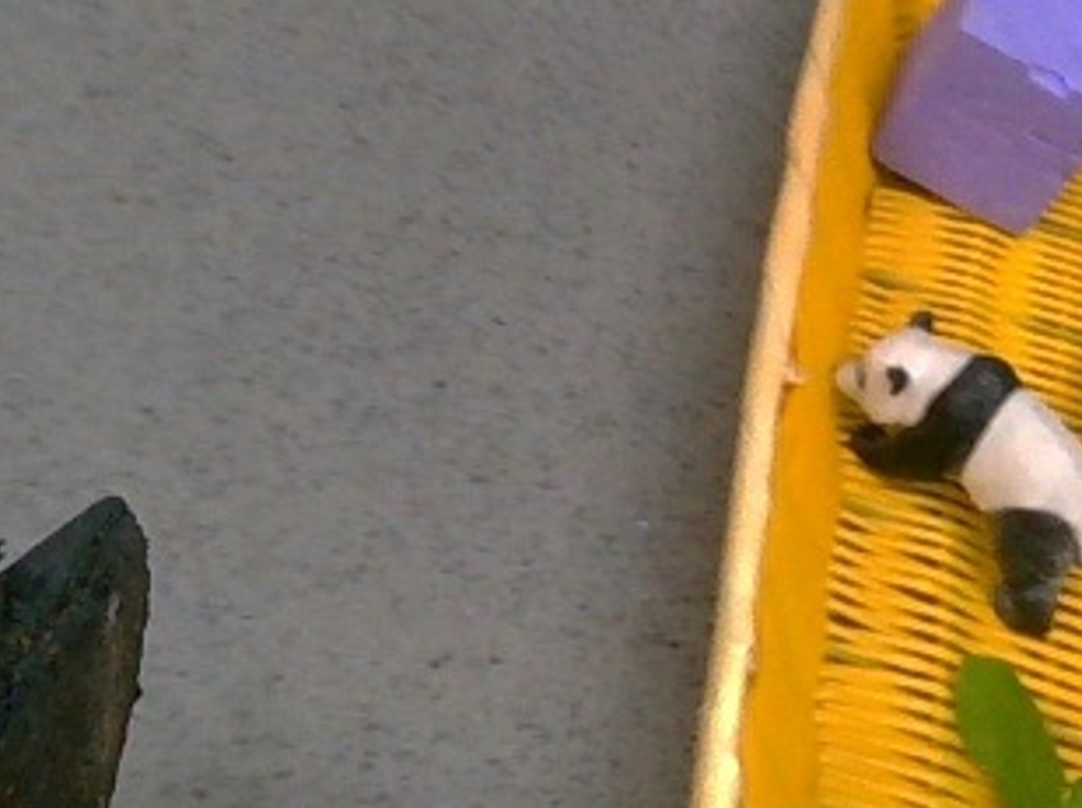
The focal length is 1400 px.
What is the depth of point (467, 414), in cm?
39.1
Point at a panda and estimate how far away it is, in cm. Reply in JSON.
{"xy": [954, 417], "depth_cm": 36.7}
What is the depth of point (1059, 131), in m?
0.429
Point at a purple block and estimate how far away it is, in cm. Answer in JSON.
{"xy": [1006, 96], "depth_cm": 42.8}
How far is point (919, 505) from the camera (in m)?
0.391
